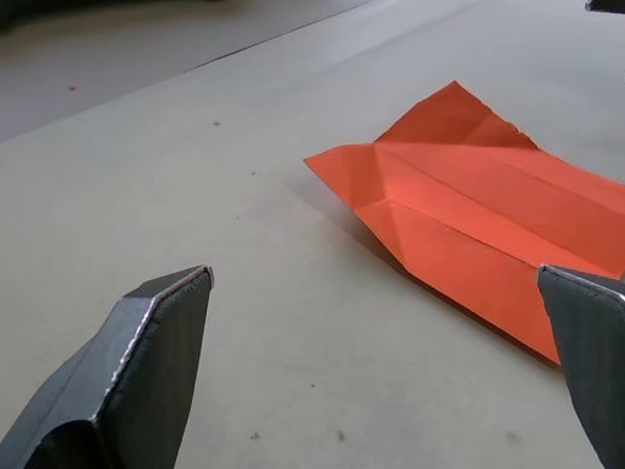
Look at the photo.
- What's the range from the camera to the sheet near (486, 212)? Reply in plain English.
- The image puts the sheet near (486, 212) at a depth of 236 millimetres.
- How do pixel (369, 6) and pixel (347, 394) compare, which is closer to the camera? Reply in plain English.
- In the depth comparison of pixel (369, 6) and pixel (347, 394), the closer one is pixel (347, 394).
- How far is pixel (351, 356) from where the picture was taken? Reply in plain English.
- The image puts pixel (351, 356) at a depth of 183 millimetres.
- How much greater is the camera distance to pixel (318, 247) than to pixel (160, 367)? Reply in plain English.
- Pixel (318, 247) sits deeper in the scene than pixel (160, 367), by 148 millimetres.
- the depth at pixel (498, 246)? Reply in plain English.
- The depth of pixel (498, 246) is 217 millimetres.
- What's the depth to pixel (619, 274)? Reply in plain English.
- The image puts pixel (619, 274) at a depth of 208 millimetres.
